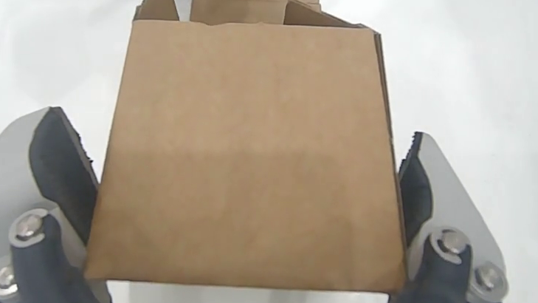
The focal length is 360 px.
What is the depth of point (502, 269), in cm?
8.2
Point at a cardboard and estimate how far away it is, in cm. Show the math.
Location: (249, 165)
Edges: (112, 122), (391, 135)
Span in pixels = √((391 - 112)² + (135 - 122)²) = 279 px
True span ≈ 8.1 cm
Distance = focal length × true span / span in pixels = 360 × 8.1 / 279 = 10.5 cm
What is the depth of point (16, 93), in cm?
19.6
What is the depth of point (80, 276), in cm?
7.9
